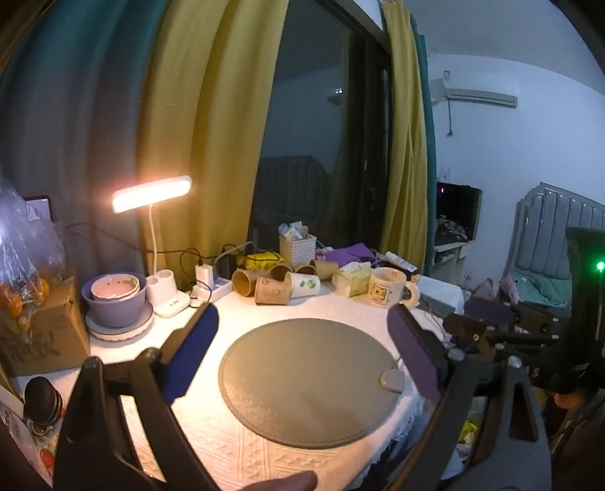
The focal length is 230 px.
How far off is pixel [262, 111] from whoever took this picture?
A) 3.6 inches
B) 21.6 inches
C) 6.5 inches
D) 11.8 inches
B
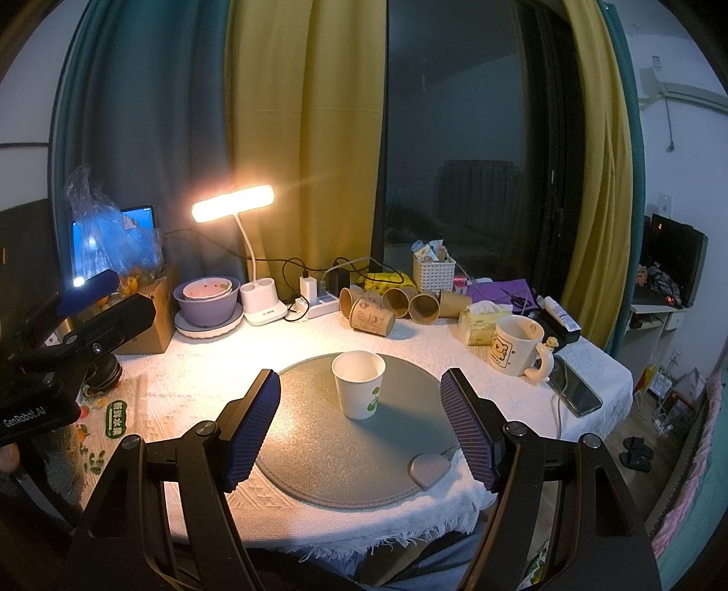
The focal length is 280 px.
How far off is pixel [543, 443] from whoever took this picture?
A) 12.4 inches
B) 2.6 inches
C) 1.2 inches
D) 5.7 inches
B
